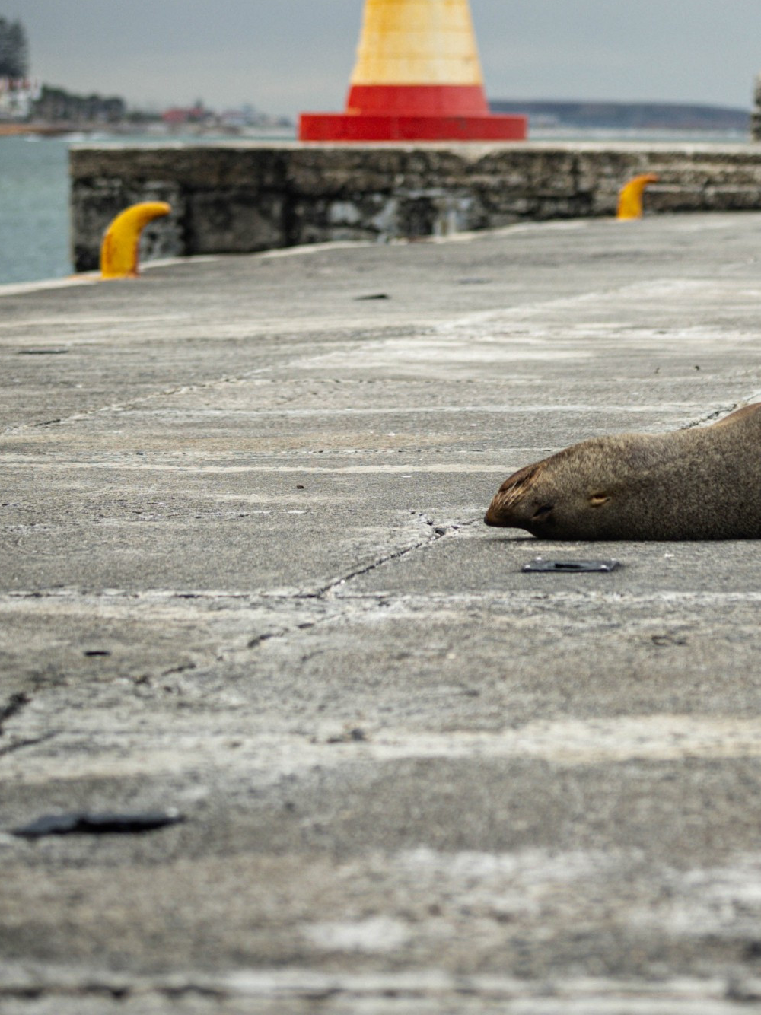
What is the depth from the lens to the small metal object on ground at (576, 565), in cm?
596.1
